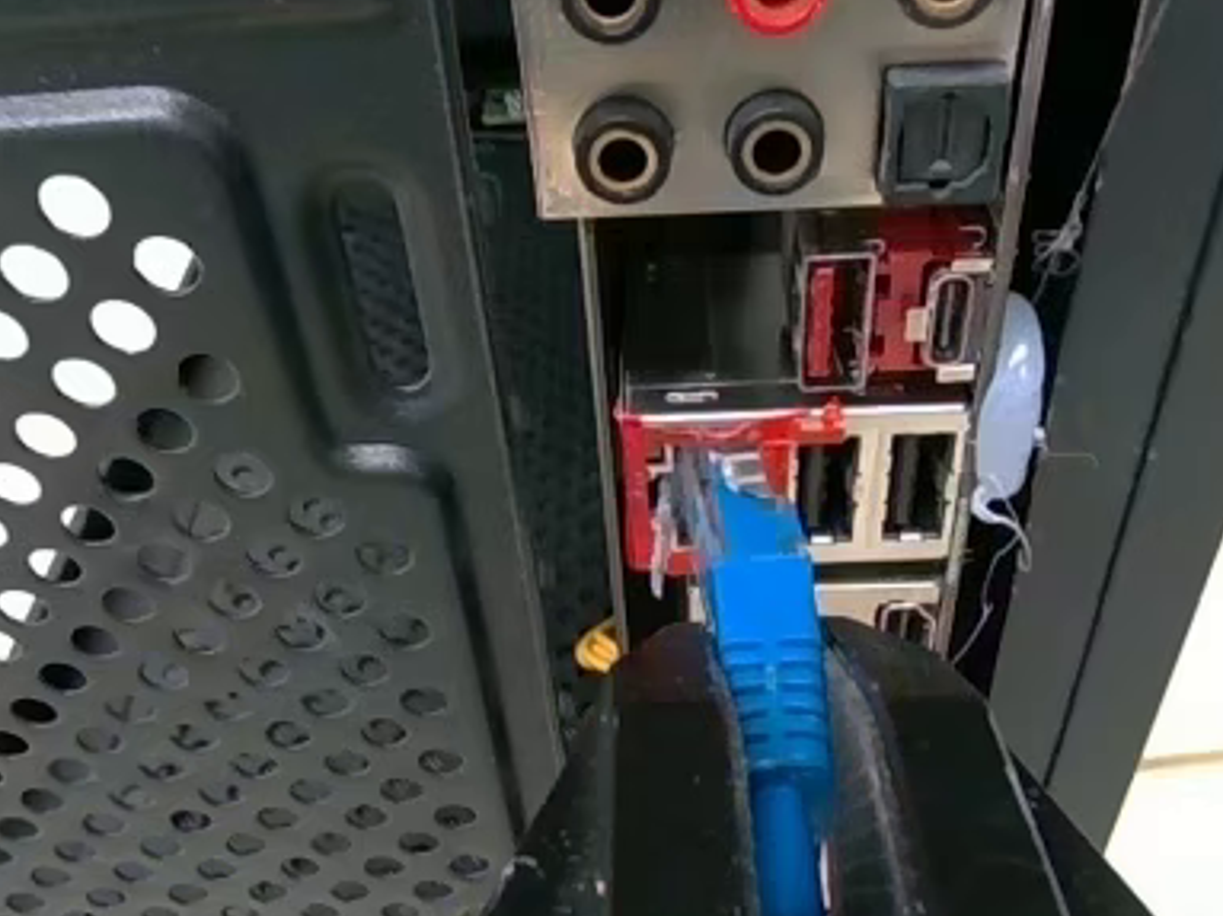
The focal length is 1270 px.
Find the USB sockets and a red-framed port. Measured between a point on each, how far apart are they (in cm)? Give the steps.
USB sockets: at (908, 480), depth ≈ 12.0 cm
Red-framed port: at (640, 493), depth ≈ 11.9 cm
Offset in the image plane ≈ 2.6 cm
Depth offset = 12.0 − 11.9 = 0.1 cm
Distance = √(offset in the image plane² + depth offset²) = √(2.6² + 0.1²) = 2.6 cm
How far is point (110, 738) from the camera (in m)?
0.140
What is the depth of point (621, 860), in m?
0.067
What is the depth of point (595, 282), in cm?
10.3
